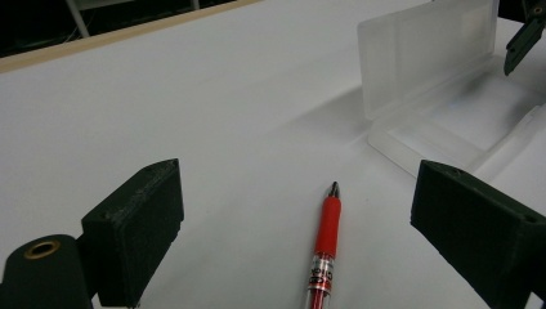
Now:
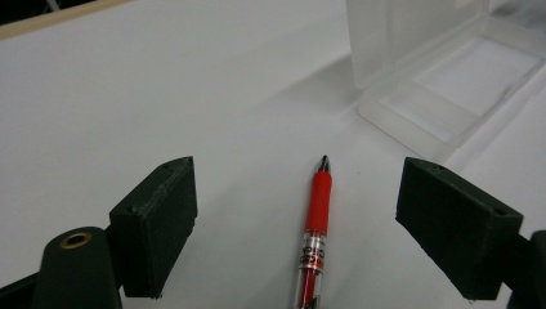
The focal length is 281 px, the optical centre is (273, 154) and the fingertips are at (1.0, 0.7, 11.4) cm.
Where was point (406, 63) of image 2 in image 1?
[414, 97]
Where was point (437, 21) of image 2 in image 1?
[444, 58]
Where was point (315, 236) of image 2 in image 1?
[324, 258]
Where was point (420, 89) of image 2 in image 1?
[428, 122]
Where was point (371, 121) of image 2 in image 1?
[380, 151]
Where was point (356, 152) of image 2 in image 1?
[364, 180]
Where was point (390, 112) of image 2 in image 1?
[398, 143]
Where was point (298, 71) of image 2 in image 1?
[309, 101]
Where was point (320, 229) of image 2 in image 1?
[328, 252]
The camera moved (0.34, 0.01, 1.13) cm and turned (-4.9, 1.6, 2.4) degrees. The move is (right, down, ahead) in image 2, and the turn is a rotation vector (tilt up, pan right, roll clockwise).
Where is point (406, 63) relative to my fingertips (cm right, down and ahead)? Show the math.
Same point in image 1: (414, 97)
Lens distortion: small
Corrected for the turn = (414, 97) rotated by (4.9, -1.6, -2.4) degrees = (404, 67)
Shift in y = 67 - 63 = 4 px, too small to triangulate
Estimated depth ~ 24.8 cm
Right of the camera ~ 11.9 cm
Down from the camera ~ -8.1 cm
From the fingertips = (right, down, depth) - fingertips = (11.9, -8.1, 24.8) - (1.0, 0.7, 11.4) = (10.9, -8.8, 13.4) cm
Between the fingers? no
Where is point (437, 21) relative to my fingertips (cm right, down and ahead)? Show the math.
Same point in image 1: (444, 58)
Lens distortion: small
Corrected for the turn = (444, 58) rotated by (4.9, -1.6, -2.4) degrees = (434, 25)
Shift in y = 25 - 21 = 4 px, too small to triangulate
Estimated depth ~ 25.1 cm
Right of the camera ~ 14.8 cm
Down from the camera ~ -12.1 cm
From the fingertips = (right, down, depth) - fingertips = (14.8, -12.1, 25.1) - (1.0, 0.7, 11.4) = (13.8, -12.8, 13.7) cm
Between the fingers? no
